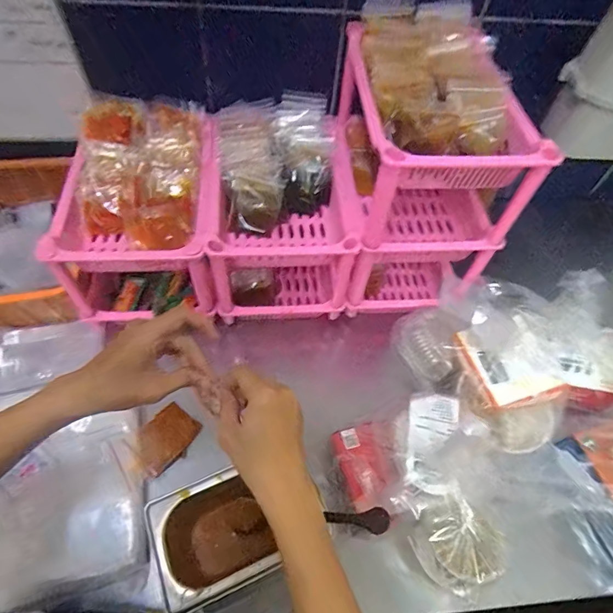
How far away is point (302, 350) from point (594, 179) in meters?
0.727

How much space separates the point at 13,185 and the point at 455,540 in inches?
35.64

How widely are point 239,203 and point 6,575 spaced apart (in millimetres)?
552

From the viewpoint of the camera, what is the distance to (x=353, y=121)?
27.88 inches

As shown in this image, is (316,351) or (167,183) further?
(316,351)

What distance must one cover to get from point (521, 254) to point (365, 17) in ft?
2.274

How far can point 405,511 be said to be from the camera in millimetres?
472

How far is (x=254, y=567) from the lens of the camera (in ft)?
1.371

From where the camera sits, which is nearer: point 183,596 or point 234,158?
point 183,596

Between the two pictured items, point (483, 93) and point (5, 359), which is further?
point (5, 359)

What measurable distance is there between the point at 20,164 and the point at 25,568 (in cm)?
64.6

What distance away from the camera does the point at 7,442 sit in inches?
13.88

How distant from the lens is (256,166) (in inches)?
24.97

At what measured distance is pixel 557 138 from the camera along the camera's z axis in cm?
63.7

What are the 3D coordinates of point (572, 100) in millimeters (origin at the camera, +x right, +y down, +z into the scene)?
(390, -303, 605)

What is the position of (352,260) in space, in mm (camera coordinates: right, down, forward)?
(63, -63, 570)

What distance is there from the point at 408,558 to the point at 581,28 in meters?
0.785

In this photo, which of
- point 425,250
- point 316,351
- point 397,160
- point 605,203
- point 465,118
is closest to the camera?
point 397,160

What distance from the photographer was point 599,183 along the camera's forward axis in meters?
0.892

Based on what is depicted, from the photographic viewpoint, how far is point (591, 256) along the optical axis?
41.38 inches

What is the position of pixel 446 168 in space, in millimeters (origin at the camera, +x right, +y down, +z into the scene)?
(154, -152, 453)

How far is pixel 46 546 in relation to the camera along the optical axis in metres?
0.503

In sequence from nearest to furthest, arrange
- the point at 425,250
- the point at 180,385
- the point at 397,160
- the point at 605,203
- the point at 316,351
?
the point at 180,385, the point at 397,160, the point at 425,250, the point at 316,351, the point at 605,203
